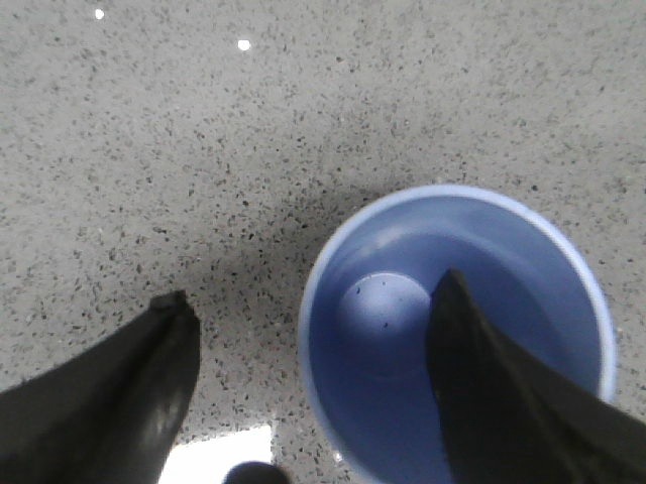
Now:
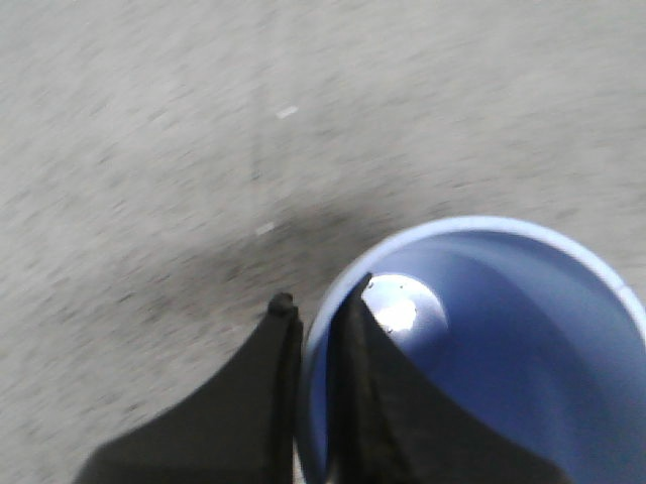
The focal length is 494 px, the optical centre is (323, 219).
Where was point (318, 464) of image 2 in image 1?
on the gripper
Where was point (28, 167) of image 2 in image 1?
[226, 90]
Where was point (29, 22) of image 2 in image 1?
out of view
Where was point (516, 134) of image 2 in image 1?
out of view
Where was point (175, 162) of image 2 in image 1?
[363, 103]
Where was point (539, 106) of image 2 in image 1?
out of view
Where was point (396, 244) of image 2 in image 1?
moved
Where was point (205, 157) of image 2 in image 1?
[393, 101]
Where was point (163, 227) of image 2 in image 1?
[346, 164]
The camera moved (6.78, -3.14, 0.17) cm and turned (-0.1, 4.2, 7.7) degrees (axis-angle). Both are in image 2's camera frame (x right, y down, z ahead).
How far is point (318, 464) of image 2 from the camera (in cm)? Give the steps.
Match in image 1: it moves with the camera, so can't triangulate
Estimated depth ≈ 10.1 cm
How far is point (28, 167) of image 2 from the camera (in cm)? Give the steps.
Match in image 1: (226, 90)
Lens distortion: small
Corrected for the turn = (226, 90) rotated by (0.1, -4.2, -7.7) degrees = (171, 104)
Shift in x = 171 - 28 = 143 px
Pixels from centre = 171 - 323 = -152 px
Depth = (focal length * move right - pixels from centre * move ahead) / shift = (494 * 6.78 - (-152) * 0.17) / 143 = (3349.32 - (-25.84)) / 143 = 3375.16 / 143 = 23.6 cm
